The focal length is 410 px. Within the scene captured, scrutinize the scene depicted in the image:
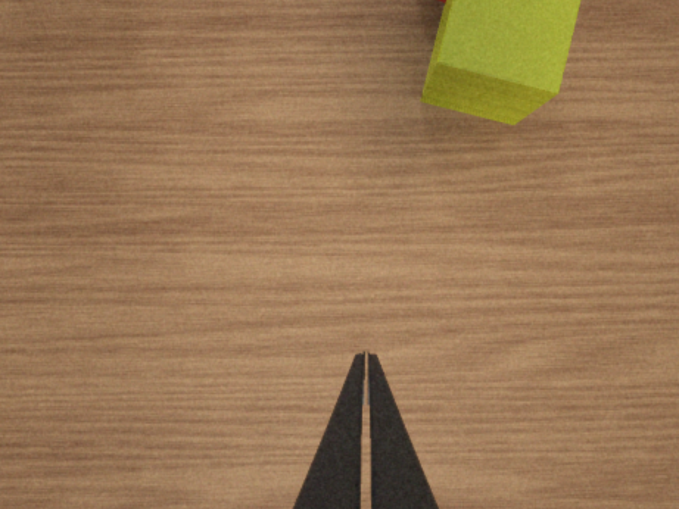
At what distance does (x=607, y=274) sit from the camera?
0.664ft

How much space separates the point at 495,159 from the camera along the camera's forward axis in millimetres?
202

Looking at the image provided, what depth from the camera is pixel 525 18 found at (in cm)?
15.0

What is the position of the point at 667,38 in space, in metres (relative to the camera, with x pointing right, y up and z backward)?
(0.171, 0.113, -0.193)

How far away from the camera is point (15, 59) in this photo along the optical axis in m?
0.215

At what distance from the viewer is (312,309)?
213mm

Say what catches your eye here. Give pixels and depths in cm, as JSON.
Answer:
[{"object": "block", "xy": [502, 36], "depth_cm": 15.1}]

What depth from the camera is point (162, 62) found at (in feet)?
0.690

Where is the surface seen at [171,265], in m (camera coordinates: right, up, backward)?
(-0.083, -0.004, -0.216)

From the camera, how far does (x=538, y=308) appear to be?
20.6cm

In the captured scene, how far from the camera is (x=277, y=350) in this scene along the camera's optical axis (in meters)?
0.215
